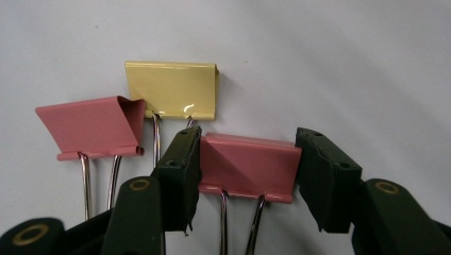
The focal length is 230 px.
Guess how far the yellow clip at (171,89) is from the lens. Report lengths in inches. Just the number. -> 4.2
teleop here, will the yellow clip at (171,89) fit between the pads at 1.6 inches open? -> yes
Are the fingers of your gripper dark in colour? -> Yes, my gripper's fingers are black.
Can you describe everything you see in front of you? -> Three binder clips with metal wire handles are on a plain, pale surface. Two are pink and one is yellow. One of the pink ones is between my gripper's fingers.
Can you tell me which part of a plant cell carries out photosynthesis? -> The chloroplast
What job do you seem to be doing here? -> Picking up a pink binder clip
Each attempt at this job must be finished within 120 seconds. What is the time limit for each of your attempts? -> Each attempt must be finished within 120 seconds.
